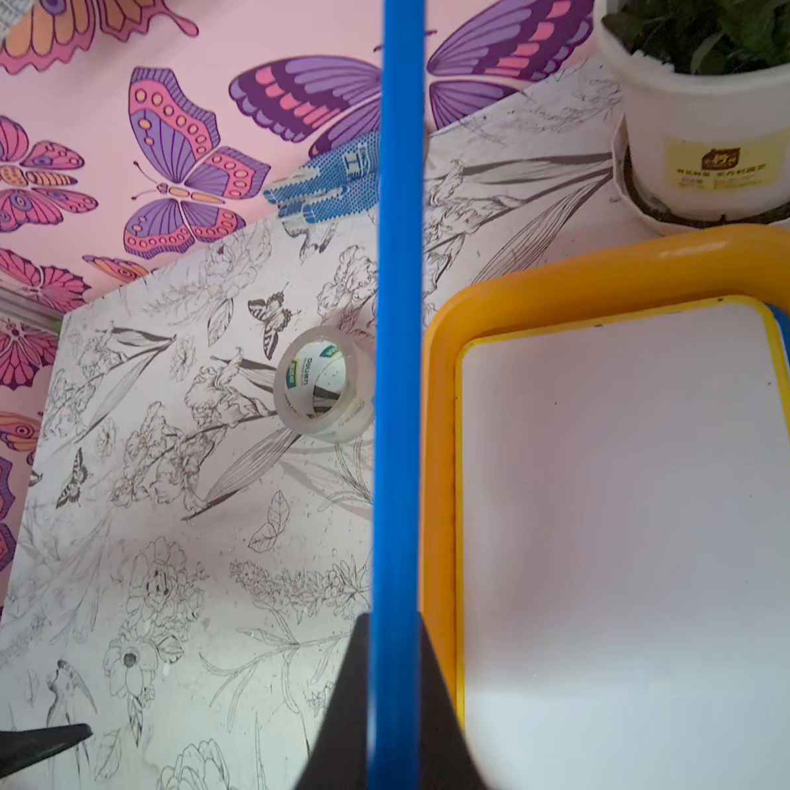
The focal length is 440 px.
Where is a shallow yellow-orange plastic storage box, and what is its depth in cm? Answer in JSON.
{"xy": [754, 261], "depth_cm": 27.2}
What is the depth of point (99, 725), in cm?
51.9
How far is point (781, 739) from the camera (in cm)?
24.0
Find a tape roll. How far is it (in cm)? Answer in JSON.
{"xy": [324, 382], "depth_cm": 48.7}
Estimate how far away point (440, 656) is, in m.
0.307
